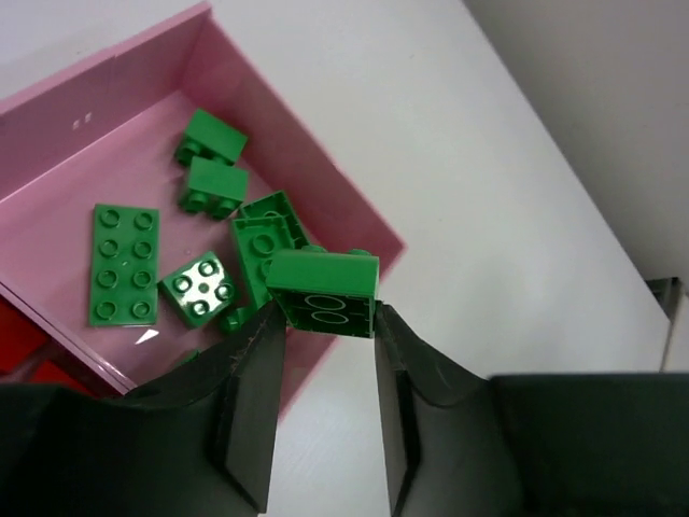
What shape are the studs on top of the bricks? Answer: The studs are round.
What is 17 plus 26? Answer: It is 43.
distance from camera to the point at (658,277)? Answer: ~607 mm
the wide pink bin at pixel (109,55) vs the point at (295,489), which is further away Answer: The point at (295,489)
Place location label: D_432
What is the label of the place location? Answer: D_432
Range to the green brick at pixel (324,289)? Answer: ~118 mm
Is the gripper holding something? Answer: Yes, the gripper is holding a brick.
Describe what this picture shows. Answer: A dark gripper holds a green toy brick near a pink bin that has more green bricks in it, on a white surface.
